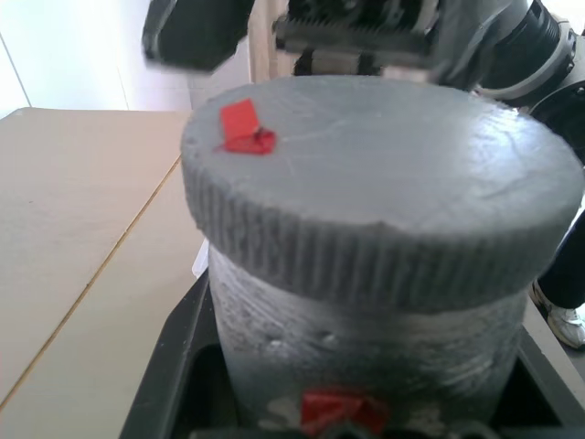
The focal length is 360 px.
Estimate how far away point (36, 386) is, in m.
0.242
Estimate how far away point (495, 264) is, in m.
0.049
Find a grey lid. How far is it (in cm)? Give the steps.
Pixel: (423, 198)
Edge pixels: (184, 170), (574, 214)
Size in pixels = √((574 − 184)² + (214 − 170)²) = 392 px
Actual size ≈ 5.8 cm
Distance from the camera = focal length × actual size ÷ size in pixels = 360 × 5.8 ÷ 392 = 5.3 cm
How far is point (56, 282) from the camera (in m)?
0.321
